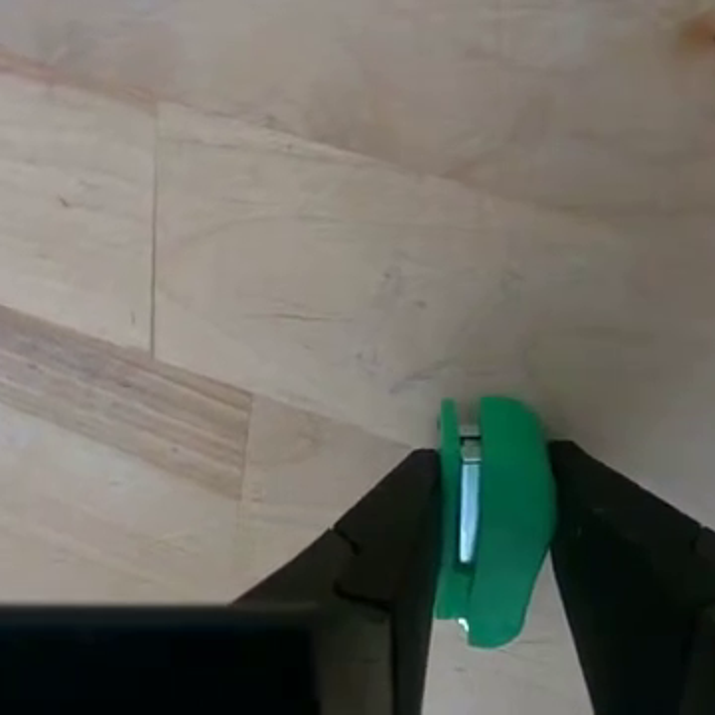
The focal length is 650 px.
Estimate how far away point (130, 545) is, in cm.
14.2
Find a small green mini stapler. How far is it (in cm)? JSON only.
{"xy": [489, 521], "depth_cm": 9.0}
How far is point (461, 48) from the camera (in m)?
0.081
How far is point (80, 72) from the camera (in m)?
0.097
